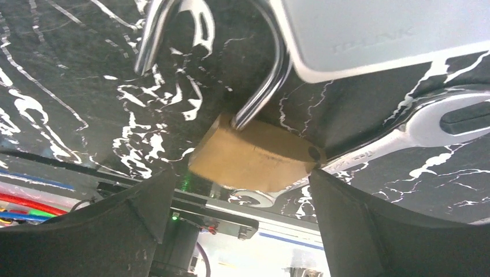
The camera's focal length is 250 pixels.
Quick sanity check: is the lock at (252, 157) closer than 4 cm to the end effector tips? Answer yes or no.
Yes.
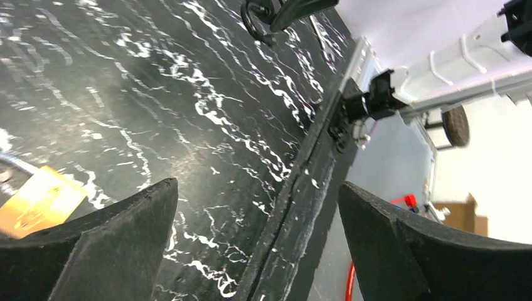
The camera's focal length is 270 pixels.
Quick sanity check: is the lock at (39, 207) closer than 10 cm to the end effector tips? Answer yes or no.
No.
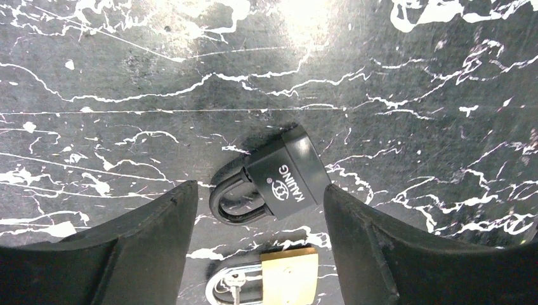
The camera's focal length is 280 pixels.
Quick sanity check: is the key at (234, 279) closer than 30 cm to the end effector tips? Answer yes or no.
Yes.
